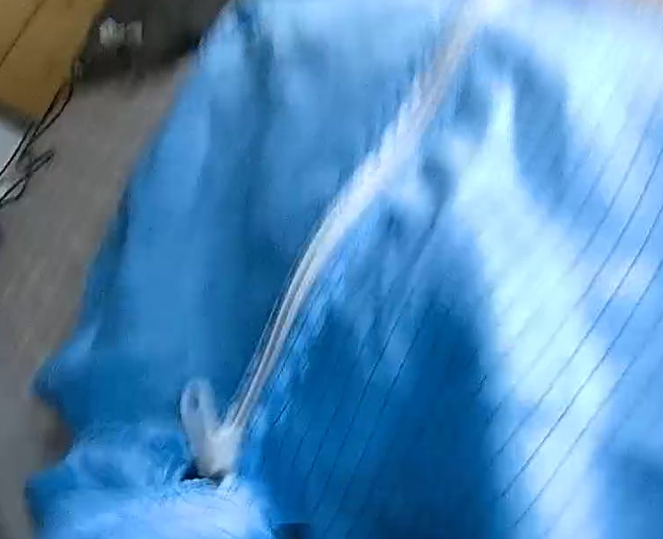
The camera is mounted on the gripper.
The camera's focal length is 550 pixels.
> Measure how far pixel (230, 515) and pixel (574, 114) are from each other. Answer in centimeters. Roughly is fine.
13 centimeters
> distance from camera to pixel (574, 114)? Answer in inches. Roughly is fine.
5 inches
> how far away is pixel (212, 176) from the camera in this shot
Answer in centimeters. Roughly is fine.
18 centimeters
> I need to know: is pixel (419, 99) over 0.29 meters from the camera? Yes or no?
No
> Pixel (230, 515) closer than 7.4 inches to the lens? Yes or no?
Yes
